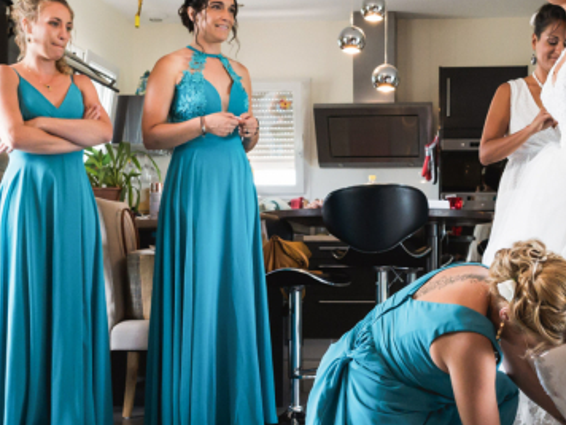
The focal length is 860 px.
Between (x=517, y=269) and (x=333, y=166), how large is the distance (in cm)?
618

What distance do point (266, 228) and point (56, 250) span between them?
7.99ft

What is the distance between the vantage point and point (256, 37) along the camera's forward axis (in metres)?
8.18

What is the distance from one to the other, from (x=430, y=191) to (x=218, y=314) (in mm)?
4892

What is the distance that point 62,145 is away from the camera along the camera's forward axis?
3117mm

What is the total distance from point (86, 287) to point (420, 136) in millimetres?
5087

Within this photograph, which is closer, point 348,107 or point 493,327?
point 493,327

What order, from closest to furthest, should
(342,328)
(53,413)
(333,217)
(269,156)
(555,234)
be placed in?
(555,234), (53,413), (333,217), (342,328), (269,156)

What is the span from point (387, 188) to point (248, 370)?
0.94m

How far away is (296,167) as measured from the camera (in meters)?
8.08

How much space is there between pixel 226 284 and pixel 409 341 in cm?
154

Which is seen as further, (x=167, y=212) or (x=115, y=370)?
(x=115, y=370)

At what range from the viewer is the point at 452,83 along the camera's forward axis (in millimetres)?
7582

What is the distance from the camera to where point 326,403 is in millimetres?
2084

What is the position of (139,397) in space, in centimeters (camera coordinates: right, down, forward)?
(-78, 100, 463)

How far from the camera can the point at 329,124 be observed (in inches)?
307

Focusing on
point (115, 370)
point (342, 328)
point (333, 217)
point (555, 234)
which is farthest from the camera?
point (342, 328)

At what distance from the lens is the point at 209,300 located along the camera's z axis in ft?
10.8

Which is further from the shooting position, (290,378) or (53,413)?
(290,378)

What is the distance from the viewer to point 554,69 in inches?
99.7

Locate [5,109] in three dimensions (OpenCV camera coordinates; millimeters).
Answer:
(-982, -365, 3076)

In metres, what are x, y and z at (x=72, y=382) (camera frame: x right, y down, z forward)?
(-0.75, 0.61, 3.06)

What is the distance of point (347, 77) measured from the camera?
8.07 m
